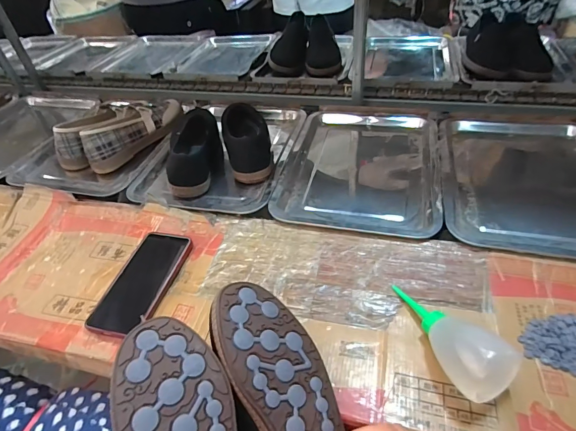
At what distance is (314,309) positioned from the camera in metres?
0.455

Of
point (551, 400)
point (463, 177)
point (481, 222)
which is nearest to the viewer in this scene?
point (551, 400)

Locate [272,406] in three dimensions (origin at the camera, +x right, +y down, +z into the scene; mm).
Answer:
(-14, 172, 327)

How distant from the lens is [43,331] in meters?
0.471

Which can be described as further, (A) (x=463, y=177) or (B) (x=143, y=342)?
(A) (x=463, y=177)

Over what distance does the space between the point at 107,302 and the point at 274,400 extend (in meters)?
0.269

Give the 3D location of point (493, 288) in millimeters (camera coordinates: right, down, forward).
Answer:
(257, 92, 455)

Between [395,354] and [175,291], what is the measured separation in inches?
11.36

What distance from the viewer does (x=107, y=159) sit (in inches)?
27.95

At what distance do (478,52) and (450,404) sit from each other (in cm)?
89.6

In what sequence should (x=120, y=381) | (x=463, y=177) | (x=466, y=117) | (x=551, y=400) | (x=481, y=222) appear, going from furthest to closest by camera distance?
(x=466, y=117), (x=463, y=177), (x=481, y=222), (x=551, y=400), (x=120, y=381)

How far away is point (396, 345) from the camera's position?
41.0 centimetres

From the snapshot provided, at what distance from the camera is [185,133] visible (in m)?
0.694

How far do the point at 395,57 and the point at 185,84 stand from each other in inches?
25.29

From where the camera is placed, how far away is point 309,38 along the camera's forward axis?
109.8 cm

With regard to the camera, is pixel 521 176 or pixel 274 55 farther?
pixel 274 55

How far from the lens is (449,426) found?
34.8 cm

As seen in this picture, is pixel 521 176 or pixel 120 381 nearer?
pixel 120 381

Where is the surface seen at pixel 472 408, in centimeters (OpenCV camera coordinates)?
(18.2, 19.1, 35.8)

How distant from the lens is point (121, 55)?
1.263 meters

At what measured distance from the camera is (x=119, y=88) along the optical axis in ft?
3.610

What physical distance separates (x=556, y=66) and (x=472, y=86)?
1.005 ft
